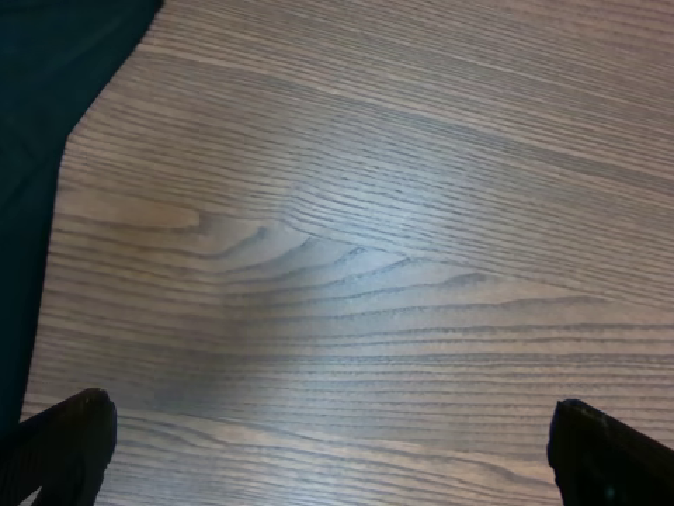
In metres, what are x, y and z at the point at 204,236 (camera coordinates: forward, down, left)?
(0.273, -0.010, 0.079)

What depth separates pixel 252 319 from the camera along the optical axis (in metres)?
0.28

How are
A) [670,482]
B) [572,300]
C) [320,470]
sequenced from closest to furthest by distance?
[670,482]
[320,470]
[572,300]

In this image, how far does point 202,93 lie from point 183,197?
0.06 metres

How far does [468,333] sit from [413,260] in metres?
0.06

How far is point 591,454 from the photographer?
0.08m

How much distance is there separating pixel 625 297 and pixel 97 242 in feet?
1.15

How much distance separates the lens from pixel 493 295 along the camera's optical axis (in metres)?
0.30

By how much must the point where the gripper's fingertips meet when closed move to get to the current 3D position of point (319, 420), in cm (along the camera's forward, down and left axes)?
(19.3, 7.2, 1.0)

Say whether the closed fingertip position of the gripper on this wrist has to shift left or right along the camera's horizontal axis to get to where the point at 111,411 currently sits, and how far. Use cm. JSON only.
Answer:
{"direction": "left", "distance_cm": 4.6}

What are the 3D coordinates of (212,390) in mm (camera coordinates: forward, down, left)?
(277, 83, 76)

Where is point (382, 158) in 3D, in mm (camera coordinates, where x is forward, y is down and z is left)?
(290, -60, -29)

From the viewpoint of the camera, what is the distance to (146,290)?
0.27 meters

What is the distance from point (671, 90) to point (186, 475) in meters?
0.42

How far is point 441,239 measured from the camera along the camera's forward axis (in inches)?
11.71

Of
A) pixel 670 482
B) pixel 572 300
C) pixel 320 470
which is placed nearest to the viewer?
pixel 670 482

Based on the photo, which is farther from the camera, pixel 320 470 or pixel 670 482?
pixel 320 470

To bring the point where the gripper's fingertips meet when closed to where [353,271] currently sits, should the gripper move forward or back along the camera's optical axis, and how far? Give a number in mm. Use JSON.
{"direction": "forward", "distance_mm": 193}

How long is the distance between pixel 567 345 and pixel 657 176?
0.449 ft

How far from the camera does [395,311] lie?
0.29m

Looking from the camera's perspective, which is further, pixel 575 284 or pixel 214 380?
pixel 575 284

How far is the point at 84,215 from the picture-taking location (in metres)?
0.26

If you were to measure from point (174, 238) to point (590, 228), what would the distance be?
0.905ft

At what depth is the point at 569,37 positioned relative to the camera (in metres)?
0.31

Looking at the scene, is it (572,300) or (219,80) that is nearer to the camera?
(219,80)

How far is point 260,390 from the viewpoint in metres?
0.28

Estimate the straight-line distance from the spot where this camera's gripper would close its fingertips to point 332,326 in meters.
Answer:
0.19
